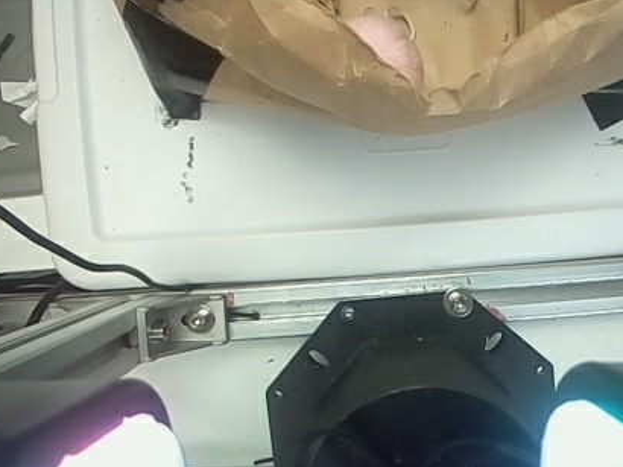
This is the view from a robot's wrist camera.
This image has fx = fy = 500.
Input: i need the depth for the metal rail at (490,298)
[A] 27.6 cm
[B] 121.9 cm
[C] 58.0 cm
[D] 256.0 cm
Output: [A]
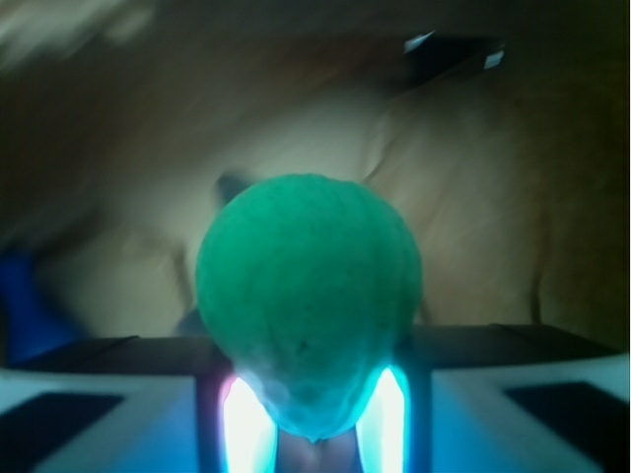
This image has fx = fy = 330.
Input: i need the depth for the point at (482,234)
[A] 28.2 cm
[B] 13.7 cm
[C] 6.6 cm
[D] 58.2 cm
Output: [B]
